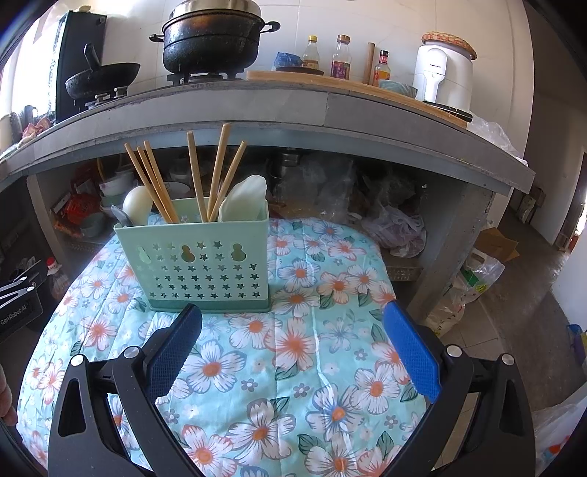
* **nearer the camera, point (195,261) or point (360,154):** point (195,261)
* **nearer the camera, point (277,143) or point (326,81):** point (326,81)
* **camera-to-point (424,306) distance:** 67.0 centimetres
* **point (277,143)–point (472,199) distance:** 48.6 centimetres
* **point (472,199) range from camera:** 42.4 centimetres
* **point (195,261) → point (360,154) length:** 33.6 centimetres
* **point (458,217) distance from viewpoint:** 46.0 centimetres
